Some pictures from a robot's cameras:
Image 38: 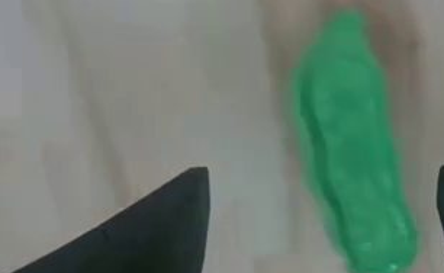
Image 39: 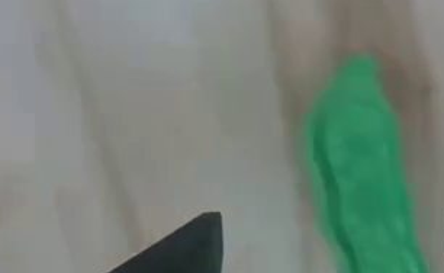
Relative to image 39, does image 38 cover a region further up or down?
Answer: Down
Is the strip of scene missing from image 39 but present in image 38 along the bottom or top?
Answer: Bottom
